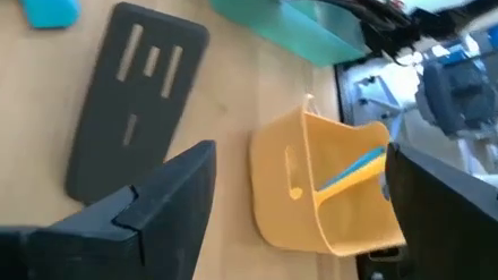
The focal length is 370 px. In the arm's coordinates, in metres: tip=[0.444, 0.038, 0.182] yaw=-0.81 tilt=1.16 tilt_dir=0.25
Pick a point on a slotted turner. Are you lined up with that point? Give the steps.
Slotted turner: pixel (136, 101)
Spot straight below the gripper: (43, 242)
Offset right in the picture ~ 0.022 m
Offset up in the picture ~ 0.095 m
Picture right, in the arm's axes = (cos(yaw), sin(yaw)) = (cos(-0.81), sin(-0.81)) = (0.689, -0.724)
Picture up, in the arm's axes = (-sin(yaw), cos(yaw)) = (0.724, 0.689)
Move = offset right * picture right + offset up * picture up = 0.022 * (0.689, -0.724) + 0.095 * (0.724, 0.689) = (0.084, 0.050) m
New position = tip + move = (0.444, 0.038) + (0.084, 0.050) = (0.528, 0.088) m
Distance to move = sqrt(0.084**2 + 0.050**2) = 0.098 m
Lined up (within 0.02 m)? 0.098 >= 0.02, so no
